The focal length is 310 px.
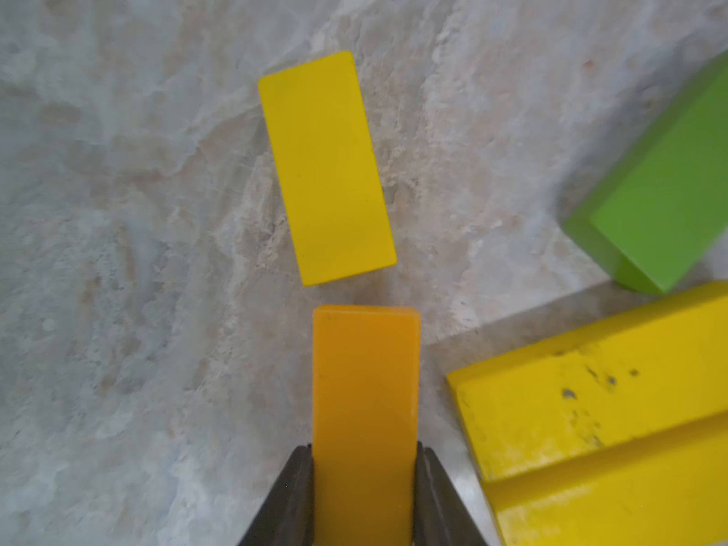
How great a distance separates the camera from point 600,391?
0.09 metres

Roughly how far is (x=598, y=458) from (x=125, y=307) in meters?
0.16

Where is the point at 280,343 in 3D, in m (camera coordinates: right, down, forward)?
(-0.030, 0.024, 0.107)

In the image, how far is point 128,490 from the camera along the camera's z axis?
11.1cm

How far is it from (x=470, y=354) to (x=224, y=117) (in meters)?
0.11

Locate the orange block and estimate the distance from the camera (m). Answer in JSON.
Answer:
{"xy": [365, 378], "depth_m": 0.077}

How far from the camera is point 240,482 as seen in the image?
0.355 feet

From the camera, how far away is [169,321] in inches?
4.33

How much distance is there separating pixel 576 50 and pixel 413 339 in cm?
10.2

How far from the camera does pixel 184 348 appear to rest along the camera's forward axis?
0.360ft

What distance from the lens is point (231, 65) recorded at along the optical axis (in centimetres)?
10.9

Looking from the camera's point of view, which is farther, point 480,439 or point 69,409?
point 69,409

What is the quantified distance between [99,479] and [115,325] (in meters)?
0.06

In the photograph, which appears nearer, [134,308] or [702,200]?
[702,200]

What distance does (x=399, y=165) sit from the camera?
4.09 inches

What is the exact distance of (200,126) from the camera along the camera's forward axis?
109 millimetres

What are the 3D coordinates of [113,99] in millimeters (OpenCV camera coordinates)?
(-88, -57, 111)
